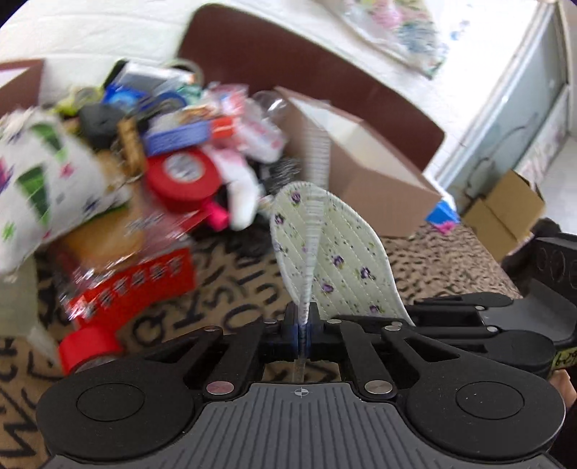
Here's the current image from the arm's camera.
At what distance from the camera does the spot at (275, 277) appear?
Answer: It's 290 mm away.
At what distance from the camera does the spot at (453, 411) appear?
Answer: It's 46 mm away.
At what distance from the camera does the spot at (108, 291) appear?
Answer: It's 142 mm away.
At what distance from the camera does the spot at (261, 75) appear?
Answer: It's 463 mm away.
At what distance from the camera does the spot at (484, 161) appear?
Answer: It's 1136 mm away.
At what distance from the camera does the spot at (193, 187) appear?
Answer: It's 214 mm away.
